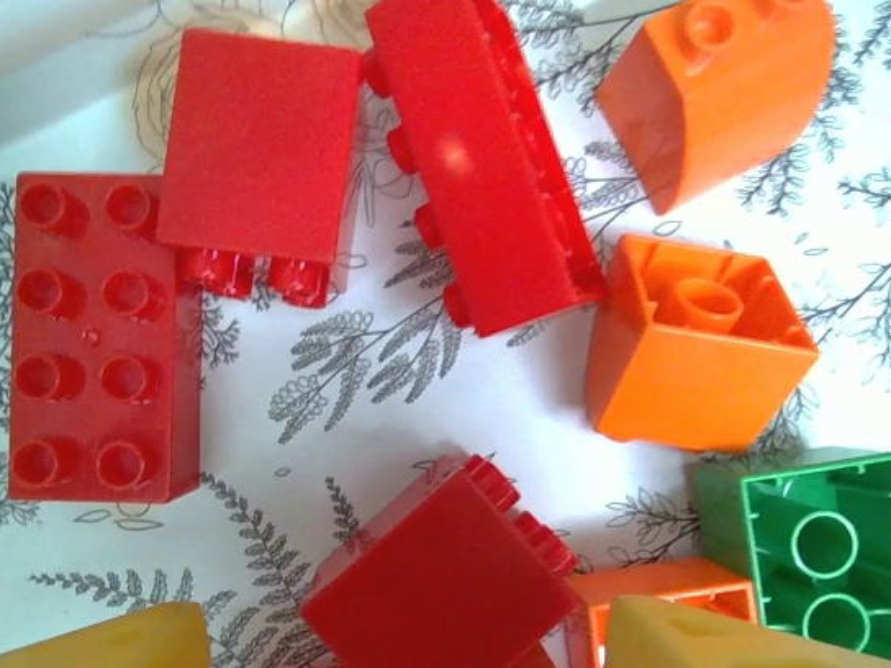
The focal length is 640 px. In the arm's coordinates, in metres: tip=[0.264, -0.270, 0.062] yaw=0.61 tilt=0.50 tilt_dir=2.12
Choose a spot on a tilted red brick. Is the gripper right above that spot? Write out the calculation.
Tilted red brick: pixel (439, 593)
Spot straight below the gripper: (404, 600)
Offset right in the picture: about 0.006 m
Offset up in the picture: about 0.001 m
Picture right, in the arm's axes = (cos(yaw), sin(yaw)) = (cos(0.61), sin(0.61)) = (0.820, 0.573)
Picture up, in the arm's axes = (-sin(yaw), cos(yaw)) = (-0.573, 0.820)
Move = offset right * picture right + offset up * picture up = 0.006 * (0.820, 0.573) + 0.001 * (-0.573, 0.820) = (0.004, 0.004) m
Goal = tip + move = (0.264, -0.270) + (0.004, 0.004) = (0.268, -0.266) m
Length of the move = sqrt(0.004^2 + 0.004^2) = 0.006 m
Lined up (within 0.02 m)? 0.006 < 0.02, so yes
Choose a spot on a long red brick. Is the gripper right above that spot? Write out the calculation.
Long red brick: pixel (95, 336)
Spot straight below the gripper: (404, 600)
Offset right in the picture: about -0.057 m
Offset up in the picture: about 0.047 m
Picture right, in the arm's axes = (cos(yaw), sin(yaw)) = (cos(0.61), sin(0.61)) = (0.820, 0.573)
Picture up, in the arm's axes = (-sin(yaw), cos(yaw)) = (-0.573, 0.820)
Move = offset right * picture right + offset up * picture up = -0.057 * (0.820, 0.573) + 0.047 * (-0.573, 0.820) = (-0.074, 0.006) m
Goal = tip + move = (0.264, -0.270) + (-0.074, 0.006) = (0.190, -0.264) m
Length of the move = sqrt((-0.074)^2 + 0.006^2) = 0.074 m
Lined up (within 0.02 m)? 0.074 >= 0.02, so no
